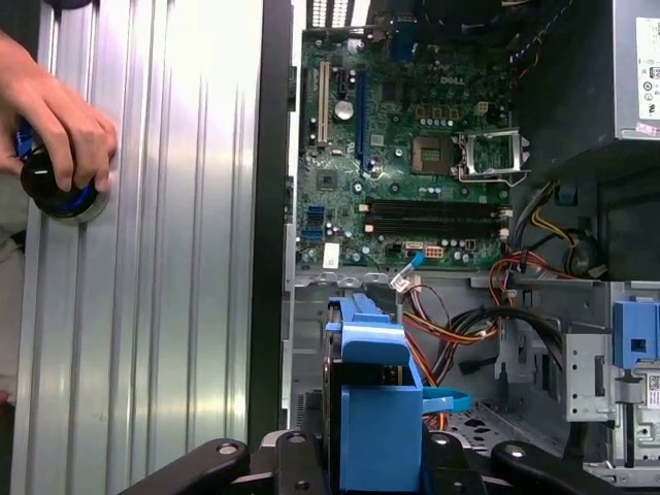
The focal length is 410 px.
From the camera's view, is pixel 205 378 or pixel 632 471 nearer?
pixel 632 471

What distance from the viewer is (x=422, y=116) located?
428 millimetres

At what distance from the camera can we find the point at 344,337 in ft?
0.363

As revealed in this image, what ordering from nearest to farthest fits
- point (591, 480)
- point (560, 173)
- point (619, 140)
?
point (591, 480)
point (619, 140)
point (560, 173)

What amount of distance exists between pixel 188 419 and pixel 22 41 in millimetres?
446

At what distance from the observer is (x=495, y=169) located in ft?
1.386

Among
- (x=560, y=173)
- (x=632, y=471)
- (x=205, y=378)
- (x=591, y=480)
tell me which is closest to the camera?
(x=591, y=480)

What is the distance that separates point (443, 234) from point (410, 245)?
0.122 feet

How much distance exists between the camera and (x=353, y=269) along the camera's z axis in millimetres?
423

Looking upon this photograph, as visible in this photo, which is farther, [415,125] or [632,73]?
[415,125]

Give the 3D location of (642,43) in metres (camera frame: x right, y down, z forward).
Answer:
(0.234, -0.156, 0.302)

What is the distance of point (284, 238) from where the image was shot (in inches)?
10.56

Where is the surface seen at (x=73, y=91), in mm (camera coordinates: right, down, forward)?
(-251, -159, 396)

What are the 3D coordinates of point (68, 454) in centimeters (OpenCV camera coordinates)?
(-26.7, 20.6, 41.2)

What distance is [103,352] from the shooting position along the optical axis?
0.420 m

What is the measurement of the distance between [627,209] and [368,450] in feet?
1.416

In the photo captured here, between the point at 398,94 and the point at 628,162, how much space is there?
22.4 cm

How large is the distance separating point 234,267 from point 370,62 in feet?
0.865

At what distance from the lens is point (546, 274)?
39.4 cm

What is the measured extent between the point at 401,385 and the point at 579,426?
0.838ft

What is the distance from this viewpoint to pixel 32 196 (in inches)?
14.96

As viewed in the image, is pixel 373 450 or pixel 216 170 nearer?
pixel 373 450

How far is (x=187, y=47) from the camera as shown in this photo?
44.4cm
